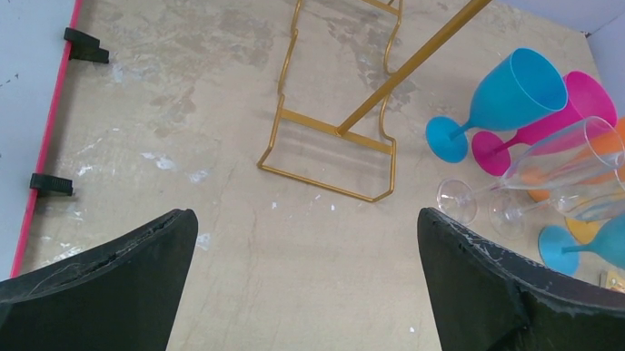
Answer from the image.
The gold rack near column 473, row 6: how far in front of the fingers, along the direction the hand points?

17.4 centimeters

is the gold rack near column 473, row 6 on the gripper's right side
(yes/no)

yes

